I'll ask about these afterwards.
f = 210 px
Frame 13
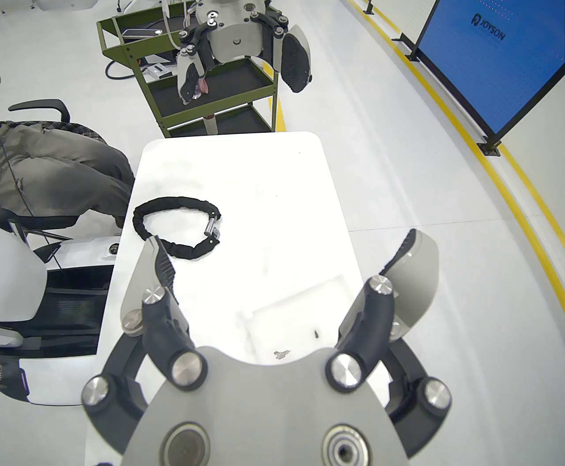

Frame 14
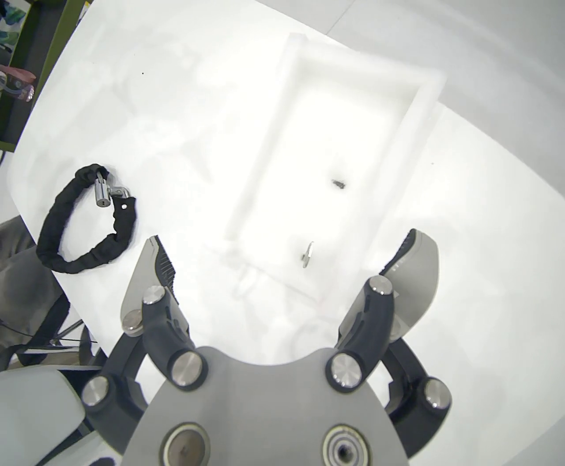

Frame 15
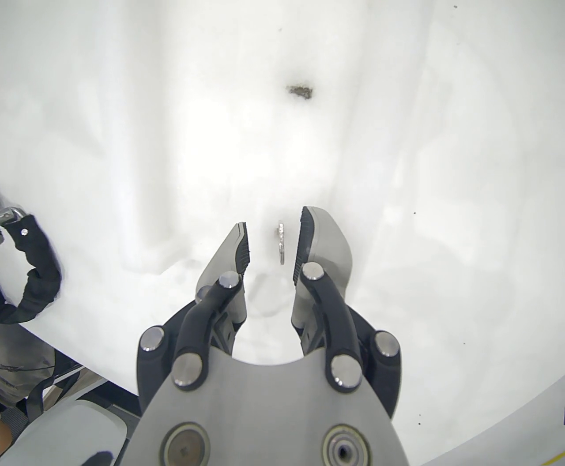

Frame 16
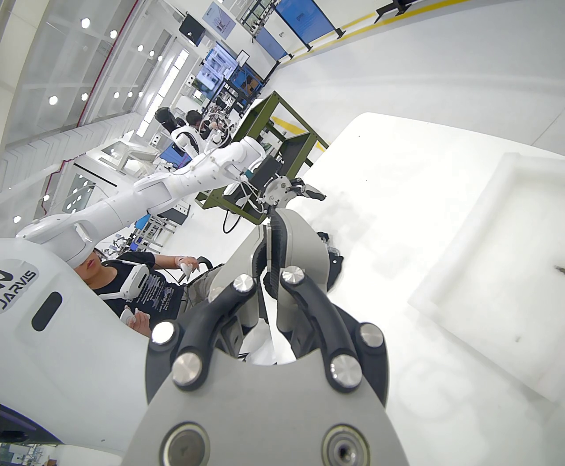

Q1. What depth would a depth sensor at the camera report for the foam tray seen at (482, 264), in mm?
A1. I'd estimate 259 millimetres.

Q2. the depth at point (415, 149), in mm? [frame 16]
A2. Depth: 436 millimetres.

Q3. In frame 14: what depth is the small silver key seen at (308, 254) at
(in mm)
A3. Close to 240 millimetres.

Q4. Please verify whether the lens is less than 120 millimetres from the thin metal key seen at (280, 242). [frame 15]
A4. No

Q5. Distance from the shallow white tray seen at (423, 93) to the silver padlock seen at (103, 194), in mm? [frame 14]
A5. My estimate is 416 millimetres.

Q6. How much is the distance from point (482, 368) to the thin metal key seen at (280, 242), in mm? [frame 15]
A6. 241 millimetres or so.

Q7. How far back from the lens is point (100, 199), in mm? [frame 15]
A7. Estimated at 195 millimetres.

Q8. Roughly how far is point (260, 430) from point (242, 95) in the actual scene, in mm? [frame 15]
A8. That's roughly 155 millimetres.

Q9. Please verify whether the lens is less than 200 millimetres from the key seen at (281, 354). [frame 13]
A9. No

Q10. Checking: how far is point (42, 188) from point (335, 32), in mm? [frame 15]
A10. Straight line: 297 millimetres.

